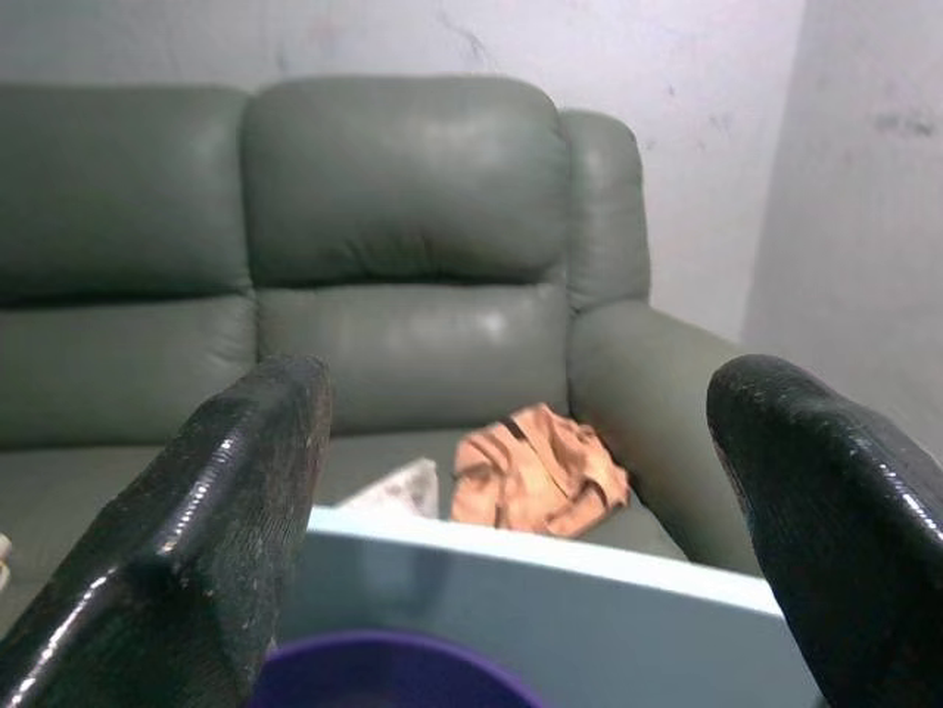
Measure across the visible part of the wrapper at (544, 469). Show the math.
Physical size: about 24.1 cm
Opposite edges: (456, 457), (630, 482)
Size in the image = sqrt((630 - 456)^2 + (482 - 457)^2) = 176 px
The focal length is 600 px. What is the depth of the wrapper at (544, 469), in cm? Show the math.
Depth = focal length * physical size / size in the image = 600 * 24.1 / 176 = 82.2 cm
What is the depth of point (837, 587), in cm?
6.8
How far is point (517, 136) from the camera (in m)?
0.96
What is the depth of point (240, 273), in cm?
97.1
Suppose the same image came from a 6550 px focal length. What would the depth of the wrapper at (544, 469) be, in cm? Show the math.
Depth = focal length * physical size / size in the image = 6550 * 24.1 / 176 = 896.9 cm
